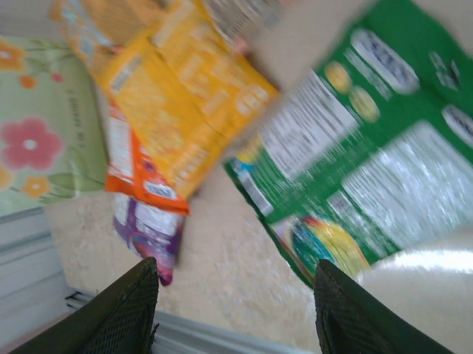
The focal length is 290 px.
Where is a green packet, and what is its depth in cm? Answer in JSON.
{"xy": [357, 172], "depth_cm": 17.8}
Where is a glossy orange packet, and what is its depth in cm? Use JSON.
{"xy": [134, 176], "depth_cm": 32.4}
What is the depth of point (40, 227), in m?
0.755
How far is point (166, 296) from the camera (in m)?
0.413
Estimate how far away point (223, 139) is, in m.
0.247
